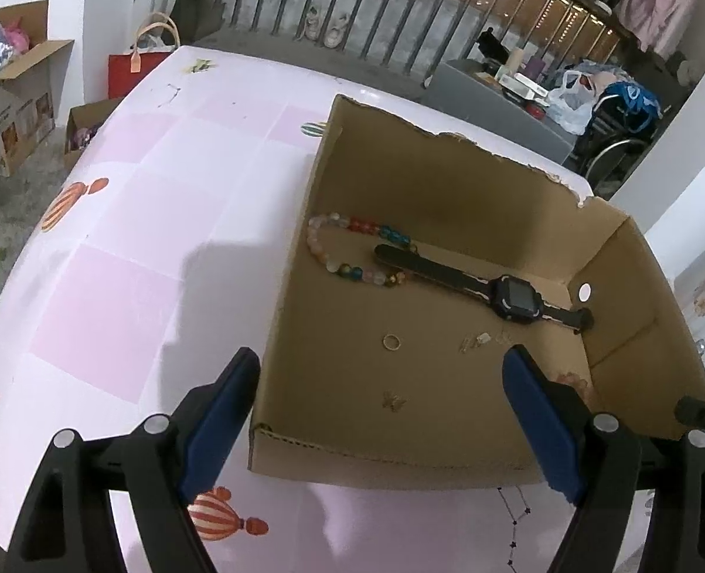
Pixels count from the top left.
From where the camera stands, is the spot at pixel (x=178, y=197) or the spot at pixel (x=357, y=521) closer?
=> the spot at pixel (x=357, y=521)
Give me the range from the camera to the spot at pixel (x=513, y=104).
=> 38.4 in
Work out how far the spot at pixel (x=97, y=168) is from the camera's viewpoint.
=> 10.6 in
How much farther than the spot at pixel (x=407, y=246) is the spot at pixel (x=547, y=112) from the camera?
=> 28.4 in
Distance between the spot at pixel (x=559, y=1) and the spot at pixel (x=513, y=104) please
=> 54.7 in
